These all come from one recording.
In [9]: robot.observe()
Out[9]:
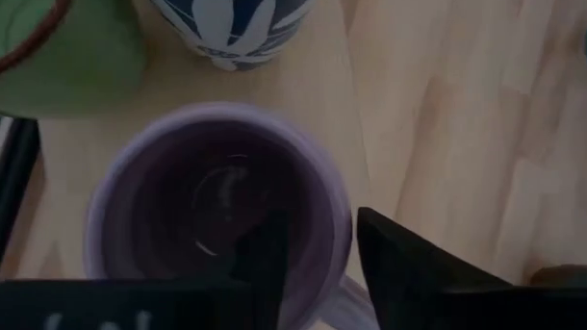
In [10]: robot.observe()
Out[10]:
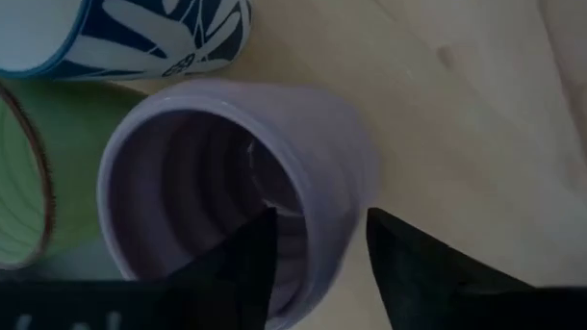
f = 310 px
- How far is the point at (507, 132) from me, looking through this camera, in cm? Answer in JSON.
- {"answer_cm": 14.9}
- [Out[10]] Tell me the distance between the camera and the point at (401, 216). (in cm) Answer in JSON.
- {"answer_cm": 17.4}
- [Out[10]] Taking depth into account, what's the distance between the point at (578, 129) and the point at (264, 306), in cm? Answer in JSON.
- {"answer_cm": 30.8}
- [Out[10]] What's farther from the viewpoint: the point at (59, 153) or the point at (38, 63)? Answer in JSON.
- {"answer": "point at (59, 153)"}
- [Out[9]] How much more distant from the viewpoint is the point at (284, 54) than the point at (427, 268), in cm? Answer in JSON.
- {"answer_cm": 13.9}
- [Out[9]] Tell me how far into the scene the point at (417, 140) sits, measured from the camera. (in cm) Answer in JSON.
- {"answer_cm": 36.9}
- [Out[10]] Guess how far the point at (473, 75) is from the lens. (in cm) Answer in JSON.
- {"answer_cm": 27.3}
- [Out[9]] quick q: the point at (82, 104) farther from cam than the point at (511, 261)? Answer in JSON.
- {"answer": false}
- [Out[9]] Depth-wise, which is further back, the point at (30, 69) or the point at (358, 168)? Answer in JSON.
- {"answer": "point at (358, 168)"}
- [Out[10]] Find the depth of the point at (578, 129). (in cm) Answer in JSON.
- {"answer_cm": 25.3}
